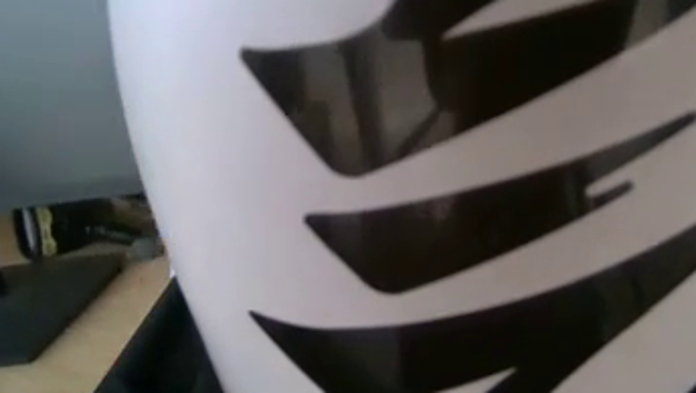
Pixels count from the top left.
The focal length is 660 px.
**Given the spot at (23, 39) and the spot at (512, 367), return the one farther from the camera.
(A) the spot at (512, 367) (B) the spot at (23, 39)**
(B)

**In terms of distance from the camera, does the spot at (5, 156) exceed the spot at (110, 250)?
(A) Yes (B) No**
(B)

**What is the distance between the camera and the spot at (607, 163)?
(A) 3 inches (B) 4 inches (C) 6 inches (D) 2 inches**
(D)

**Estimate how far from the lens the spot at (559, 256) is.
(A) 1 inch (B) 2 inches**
(B)

